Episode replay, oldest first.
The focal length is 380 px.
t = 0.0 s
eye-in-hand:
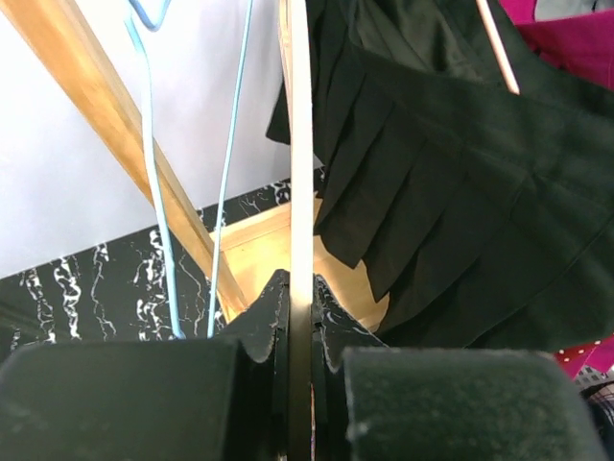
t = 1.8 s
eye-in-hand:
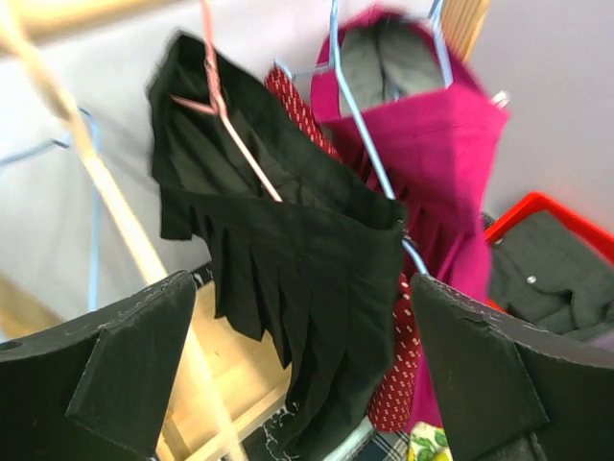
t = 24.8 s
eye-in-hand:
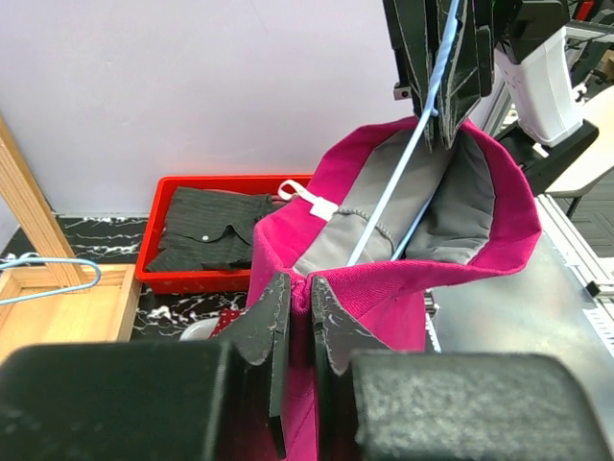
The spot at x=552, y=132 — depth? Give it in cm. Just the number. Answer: 47.8
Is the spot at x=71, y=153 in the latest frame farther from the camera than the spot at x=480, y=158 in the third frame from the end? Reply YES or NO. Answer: YES
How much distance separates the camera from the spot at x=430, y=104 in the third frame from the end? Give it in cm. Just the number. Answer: 21.1
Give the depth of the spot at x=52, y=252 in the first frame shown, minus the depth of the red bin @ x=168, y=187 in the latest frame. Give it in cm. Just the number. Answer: -23.7
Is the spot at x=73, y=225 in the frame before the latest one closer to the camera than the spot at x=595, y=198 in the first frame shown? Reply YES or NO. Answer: NO
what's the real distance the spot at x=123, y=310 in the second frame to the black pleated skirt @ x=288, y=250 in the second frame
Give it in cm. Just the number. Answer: 17.5
